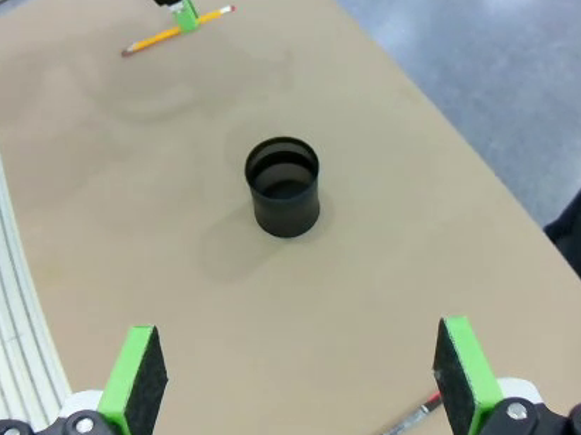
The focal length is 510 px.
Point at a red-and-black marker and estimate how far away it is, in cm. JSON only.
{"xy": [399, 427], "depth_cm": 49.8}
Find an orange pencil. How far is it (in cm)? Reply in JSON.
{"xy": [132, 50], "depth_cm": 79.8}
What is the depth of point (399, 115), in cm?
70.4
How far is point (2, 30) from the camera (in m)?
0.867
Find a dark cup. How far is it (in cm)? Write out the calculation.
Location: (283, 165)
Edges: (282, 137), (282, 236)
Size in pixels = 236 - 137 = 99 px
Physical size ~ 11.8 cm
Distance from the camera = focal length * physical size / size in pixels = 510 * 11.8 / 99 = 60.8 cm
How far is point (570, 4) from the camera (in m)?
2.152
